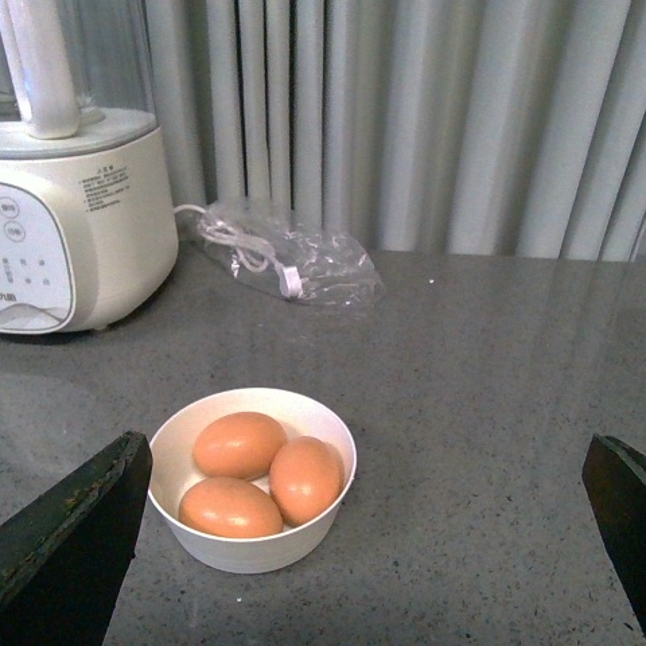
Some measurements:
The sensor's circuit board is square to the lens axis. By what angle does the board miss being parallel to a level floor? 60 degrees
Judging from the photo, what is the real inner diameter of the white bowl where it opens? 109mm
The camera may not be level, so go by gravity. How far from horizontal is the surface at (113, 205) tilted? 87 degrees
